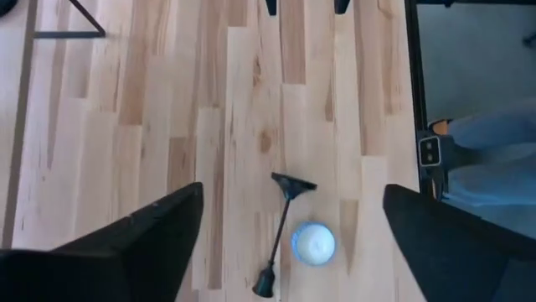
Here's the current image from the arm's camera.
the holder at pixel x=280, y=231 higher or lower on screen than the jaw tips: Lower
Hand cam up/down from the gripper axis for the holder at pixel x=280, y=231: Down
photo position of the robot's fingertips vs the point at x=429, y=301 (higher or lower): Higher
